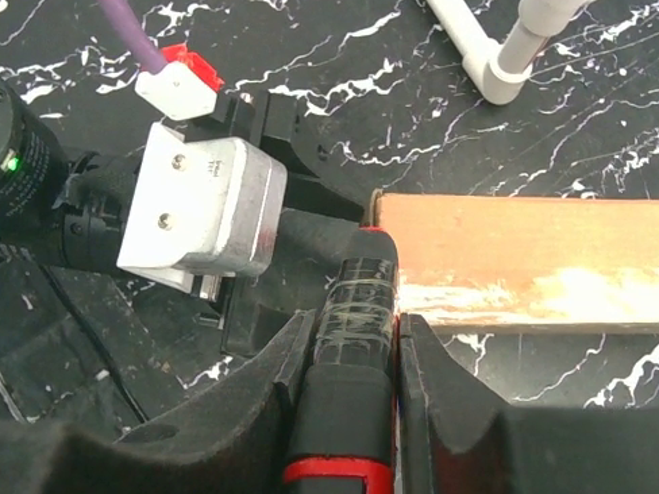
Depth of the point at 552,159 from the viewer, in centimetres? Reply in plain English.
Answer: The point at 552,159 sits 47.0 centimetres from the camera.
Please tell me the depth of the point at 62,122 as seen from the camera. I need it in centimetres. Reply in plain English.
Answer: The estimated depth of the point at 62,122 from the camera is 47.8 centimetres.
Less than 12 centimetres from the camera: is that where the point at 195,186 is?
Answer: No
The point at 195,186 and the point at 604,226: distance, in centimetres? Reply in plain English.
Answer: Straight-line distance, the point at 195,186 to the point at 604,226: 18.9 centimetres.
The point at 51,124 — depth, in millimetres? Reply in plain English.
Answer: Relative to the camera, the point at 51,124 sits at a depth of 477 millimetres.
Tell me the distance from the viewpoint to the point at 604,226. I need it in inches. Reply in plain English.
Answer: The estimated depth of the point at 604,226 from the camera is 10.5 inches.
